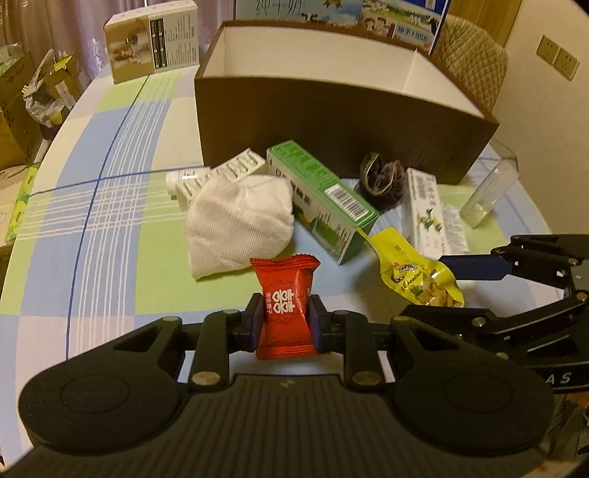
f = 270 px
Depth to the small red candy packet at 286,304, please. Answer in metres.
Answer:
0.149m
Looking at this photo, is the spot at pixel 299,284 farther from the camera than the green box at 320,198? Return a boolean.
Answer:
false
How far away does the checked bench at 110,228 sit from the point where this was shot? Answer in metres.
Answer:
0.243m
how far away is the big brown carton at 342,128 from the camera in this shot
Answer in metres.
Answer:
0.254m
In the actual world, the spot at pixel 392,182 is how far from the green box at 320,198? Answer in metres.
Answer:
0.089m
